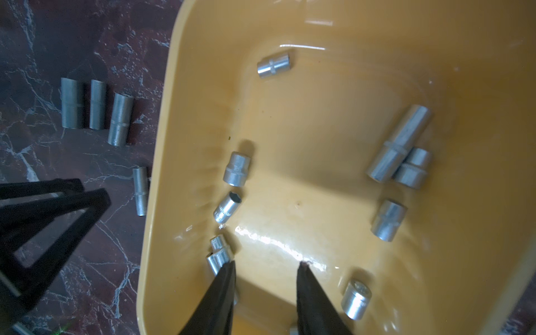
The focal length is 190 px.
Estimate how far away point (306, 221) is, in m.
0.15
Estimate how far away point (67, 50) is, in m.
0.21
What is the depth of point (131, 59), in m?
0.18
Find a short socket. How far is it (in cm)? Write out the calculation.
Pixel: (235, 176)
Edges: (226, 166), (247, 172)
Span in pixels = sqrt((247 - 226)**2 + (172 - 166)**2) = 22 px
Actual span ~ 1.8 cm
Distance = focal length * actual span / span in pixels = 190 * 1.8 / 22 = 15.5 cm
